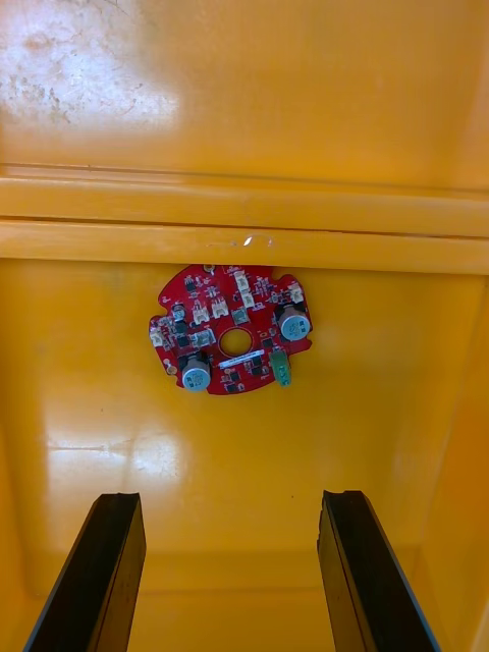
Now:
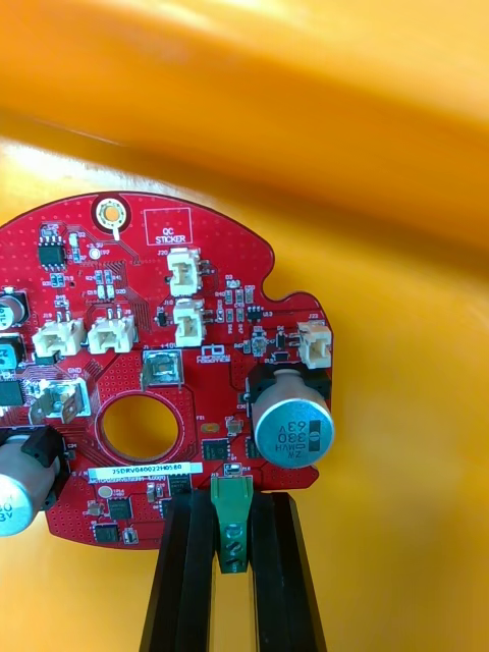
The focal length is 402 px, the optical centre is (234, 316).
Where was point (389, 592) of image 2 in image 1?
[379, 424]
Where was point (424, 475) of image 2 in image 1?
[383, 363]
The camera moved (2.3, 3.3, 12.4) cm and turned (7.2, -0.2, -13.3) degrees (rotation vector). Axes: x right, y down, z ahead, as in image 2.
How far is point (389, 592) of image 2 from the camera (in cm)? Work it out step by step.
Match in image 1: (379, 424)
Lens distortion: small
Corrected for the turn = (379, 424) rotated by (-7.2, 0.2, 13.3) degrees = (351, 513)
Parallax in y = 513 - 592 = -79 px
Pixels from centre = 513 - 316 = 197 px
Depth = (focal length · move down - pixels from centre · move ahead) / parallax = (402 · 3.3 - 197 · 12.4) / (-79) = (1326.6 - 2442.8) / (-79) = -1116.2 / (-79) = 14.1 cm
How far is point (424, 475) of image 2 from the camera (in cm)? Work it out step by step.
Match in image 1: (383, 363)
Lens distortion: small
Corrected for the turn = (383, 363) rotated by (-7.2, 0.2, 13.3) degrees = (368, 449)
Parallax in x = 368 - 424 = -56 px
Pixels from centre = 368 - 234 = 134 px
Depth = (focal length · move right - pixels from centre · move ahead) / parallax = (402 · 2.3 - 134 · 12.4) / (-56) = (924.6 - 1661.6) / (-56) = -737 / (-56) = 13.2 cm
